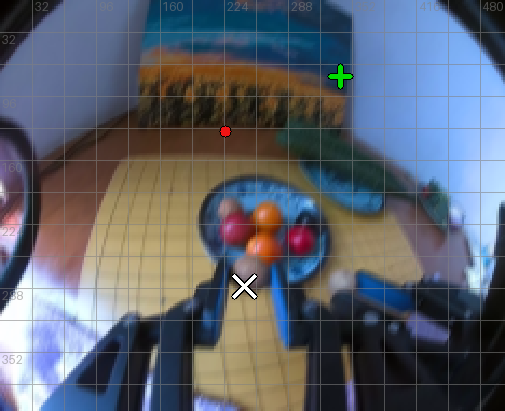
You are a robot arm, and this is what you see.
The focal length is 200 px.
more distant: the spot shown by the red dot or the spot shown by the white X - the spot shown by the red dot
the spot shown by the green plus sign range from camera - 0.40 m
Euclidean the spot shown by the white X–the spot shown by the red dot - 0.33 m
